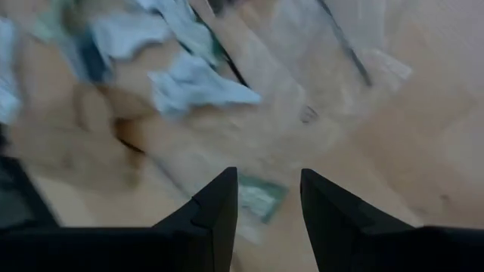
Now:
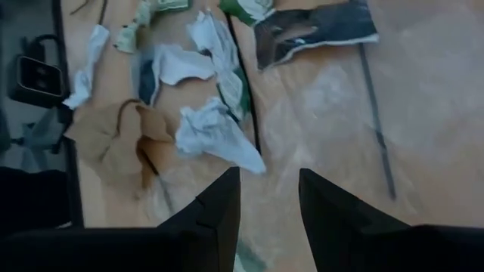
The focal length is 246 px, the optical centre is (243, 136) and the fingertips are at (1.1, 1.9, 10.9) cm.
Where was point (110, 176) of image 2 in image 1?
[87, 176]
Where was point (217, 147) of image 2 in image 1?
[203, 97]
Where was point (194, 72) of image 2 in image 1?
[148, 36]
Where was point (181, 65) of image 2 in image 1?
[130, 33]
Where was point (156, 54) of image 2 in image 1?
[95, 30]
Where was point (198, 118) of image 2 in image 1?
[171, 77]
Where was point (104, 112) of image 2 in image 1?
[53, 110]
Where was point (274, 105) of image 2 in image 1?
[244, 42]
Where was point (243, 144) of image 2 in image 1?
[229, 85]
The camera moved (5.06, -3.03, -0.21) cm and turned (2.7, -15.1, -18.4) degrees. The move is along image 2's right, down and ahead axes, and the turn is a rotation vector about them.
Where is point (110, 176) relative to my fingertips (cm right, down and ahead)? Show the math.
Same point in image 1: (87, 176)
Lens distortion: small
Corrected for the turn = (87, 176) rotated by (-2.7, 15.1, 18.4) degrees = (160, 146)
Shift in x = 160 - 110 = 50 px
Pixels from centre = 160 - 243 = -83 px
Depth = (focal length * move right - pixels from centre * move ahead) / shift = (246 * 5.06 - (-83) * (-0.21)) / 50 = (1244.76 - 17.43) / 50 = 1227.33 / 50 = 24.5 cm
Right of the camera = (x - centre x) * depth / focal length = (110 - 243) * 24.5 / 246 = -13.2 cm
Down from the camera = (y - centre y) * depth / focal length = (176 - 136) * 24.5 / 246 = 4.0 cm
From the fingertips = (right, down, depth) - fingertips = (-13.2, 4.0, 24.5) - (1.1, 1.9, 10.9) = (-14.3, 2.1, 13.6) cm
Between the fingers? no
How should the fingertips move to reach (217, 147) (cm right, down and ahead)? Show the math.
Same point in image 1: (203, 97)
Lens distortion: small
Corrected for the turn = (203, 97) rotated by (-2.7, 15.1, 18.4) degrees = (280, 109)
Shift in x = 280 - 217 = 63 px
Pixels from centre = 280 - 243 = 37 px
Depth = (focal length * move right - pixels from centre * move ahead) / shift = (246 * 5.06 - 37 * (-0.21)) / 63 = (1244.76 - (-7.77)) / 63 = 1252.53 / 63 = 19.9 cm
Right of the camera = (x - centre x) * depth / focal length = (217 - 243) * 19.9 / 246 = -2.1 cm
Down from the camera = (y - centre y) * depth / focal length = (147 - 136) * 19.9 / 246 = 0.9 cm
From the fingertips = (right, down, depth) - fingertips = (-2.1, 0.9, 19.9) - (1.1, 1.9, 10.9) = (-3.2, -1.0, 9.0) cm
Between the fingers? no
